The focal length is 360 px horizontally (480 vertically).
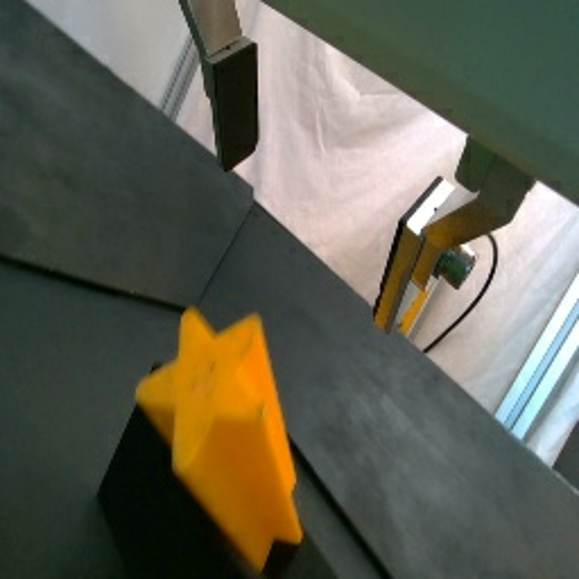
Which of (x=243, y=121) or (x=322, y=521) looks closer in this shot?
(x=243, y=121)

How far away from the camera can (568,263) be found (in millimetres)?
481

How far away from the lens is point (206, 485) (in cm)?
13.5

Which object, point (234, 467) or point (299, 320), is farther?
point (299, 320)

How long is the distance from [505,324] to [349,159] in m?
0.358

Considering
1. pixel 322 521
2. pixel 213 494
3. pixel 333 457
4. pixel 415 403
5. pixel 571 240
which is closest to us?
pixel 213 494

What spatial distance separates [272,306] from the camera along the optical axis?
512 mm

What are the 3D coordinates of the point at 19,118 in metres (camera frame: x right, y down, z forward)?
(-0.255, -0.126, 0.340)

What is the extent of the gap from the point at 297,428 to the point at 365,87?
1.802ft

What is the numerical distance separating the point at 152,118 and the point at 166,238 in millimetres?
124

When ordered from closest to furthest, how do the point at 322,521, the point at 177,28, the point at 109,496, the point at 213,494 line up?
the point at 213,494 < the point at 109,496 < the point at 322,521 < the point at 177,28

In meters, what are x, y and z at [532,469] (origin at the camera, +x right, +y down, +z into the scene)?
(0.274, 0.146, 0.384)

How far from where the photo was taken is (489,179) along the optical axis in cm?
8.4

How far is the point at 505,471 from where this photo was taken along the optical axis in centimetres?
38.3

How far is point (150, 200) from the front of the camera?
18.16 inches

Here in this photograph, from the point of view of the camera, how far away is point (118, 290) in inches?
16.29

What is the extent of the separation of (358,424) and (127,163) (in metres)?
0.367

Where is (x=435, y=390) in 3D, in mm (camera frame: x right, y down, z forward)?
(190, 92, 439)

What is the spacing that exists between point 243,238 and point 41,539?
0.451 meters

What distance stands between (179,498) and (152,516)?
23 mm

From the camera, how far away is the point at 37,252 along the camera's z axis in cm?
34.2

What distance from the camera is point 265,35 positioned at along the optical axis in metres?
0.864
